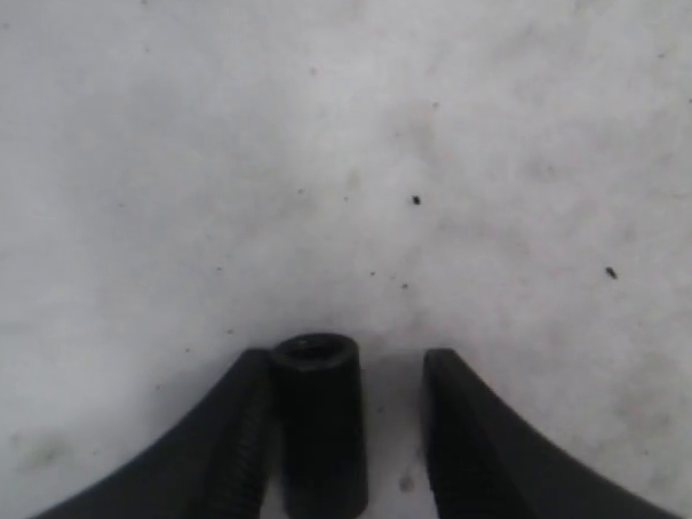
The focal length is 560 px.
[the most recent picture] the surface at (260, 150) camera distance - 4.2 inches
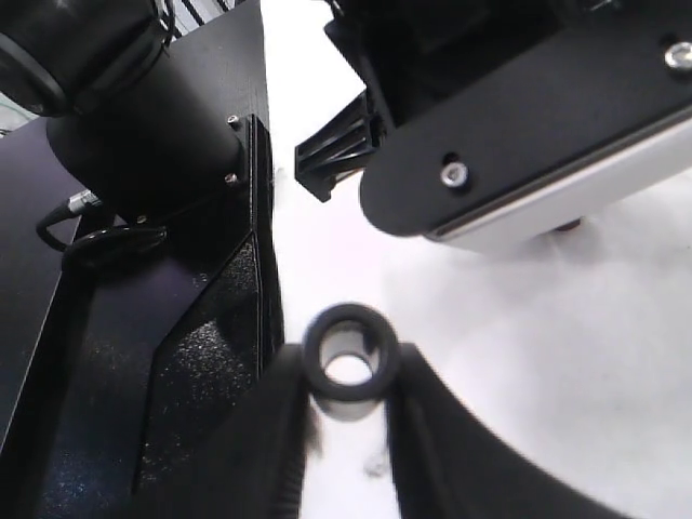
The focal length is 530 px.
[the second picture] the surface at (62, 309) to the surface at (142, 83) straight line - 7.3 inches
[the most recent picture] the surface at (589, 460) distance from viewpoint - 7.0 inches
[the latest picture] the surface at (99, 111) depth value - 11.9 inches
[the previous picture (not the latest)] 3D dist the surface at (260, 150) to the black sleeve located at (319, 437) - 2.2 inches
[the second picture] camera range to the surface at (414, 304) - 9.7 inches
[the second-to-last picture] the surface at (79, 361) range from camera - 4.4 inches
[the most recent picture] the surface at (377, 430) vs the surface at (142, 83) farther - The surface at (142, 83)
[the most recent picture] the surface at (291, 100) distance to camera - 16.4 inches
